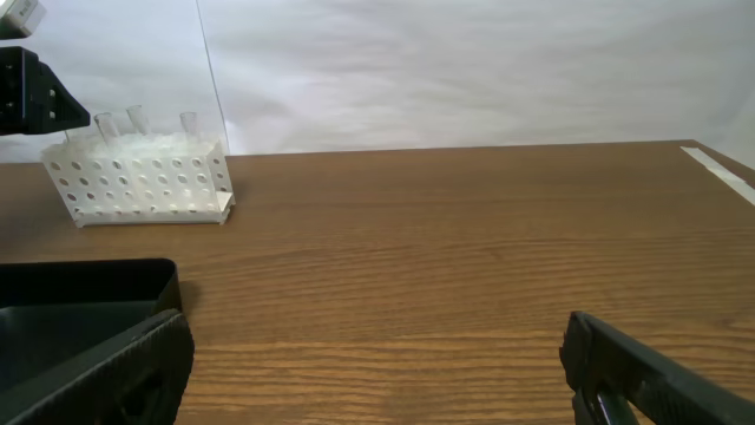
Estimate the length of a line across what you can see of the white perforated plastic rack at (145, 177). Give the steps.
Actual span: about 18.9 cm
Edge pixels: (49, 171), (227, 168)
Span in the image = sqrt((227 - 49)^2 + (171 - 168)^2) = 178 px
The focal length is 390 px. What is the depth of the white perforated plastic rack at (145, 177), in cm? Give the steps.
Depth = focal length * actual span / span in the image = 390 * 18.9 / 178 = 41.4 cm
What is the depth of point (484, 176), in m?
0.546
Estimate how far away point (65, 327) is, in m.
0.318
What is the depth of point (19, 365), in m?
0.287
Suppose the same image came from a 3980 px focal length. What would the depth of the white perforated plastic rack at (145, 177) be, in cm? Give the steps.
Depth = focal length * actual span / span in the image = 3980 * 18.9 / 178 = 422.6 cm
